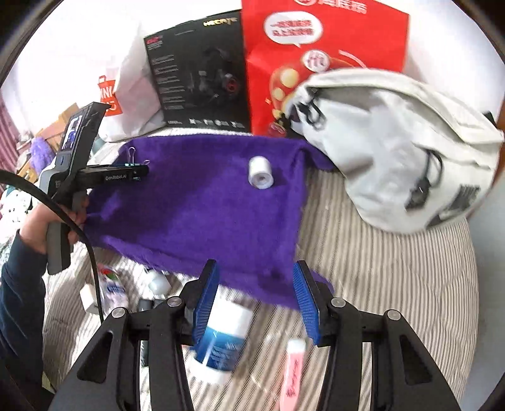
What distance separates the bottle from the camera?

132 millimetres.

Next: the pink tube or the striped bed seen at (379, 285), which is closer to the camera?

The pink tube.

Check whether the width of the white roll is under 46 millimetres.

Yes.

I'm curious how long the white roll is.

45 millimetres.

